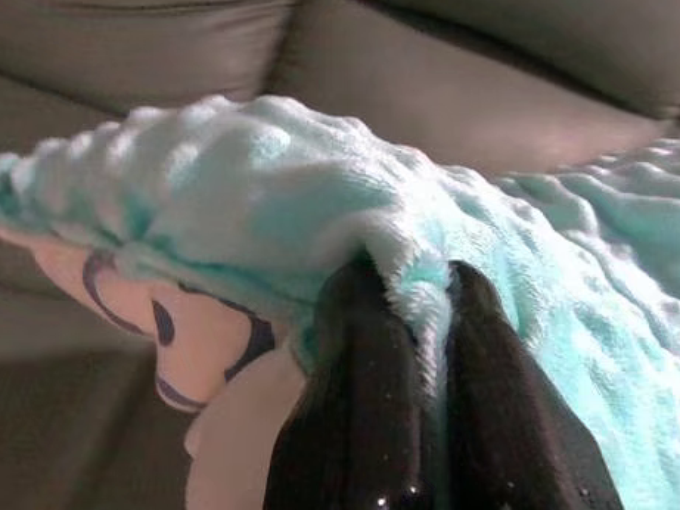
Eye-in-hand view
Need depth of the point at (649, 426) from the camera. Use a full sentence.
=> The point at (649, 426) has a depth from the camera of 11.3 centimetres.
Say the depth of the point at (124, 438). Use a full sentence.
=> The camera's distance to the point at (124, 438) comes out to 45.9 centimetres.
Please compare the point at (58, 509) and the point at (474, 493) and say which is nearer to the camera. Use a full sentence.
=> In the comparison between the point at (58, 509) and the point at (474, 493), the closer to the camera is the point at (474, 493).
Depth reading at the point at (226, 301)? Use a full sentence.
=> The distance from the camera to the point at (226, 301) is 13.1 centimetres.
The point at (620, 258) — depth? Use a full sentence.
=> In camera coordinates, the point at (620, 258) has a depth of 17.0 centimetres.
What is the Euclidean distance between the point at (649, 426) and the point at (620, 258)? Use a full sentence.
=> The actual distance between the point at (649, 426) and the point at (620, 258) is close to 6.8 centimetres.
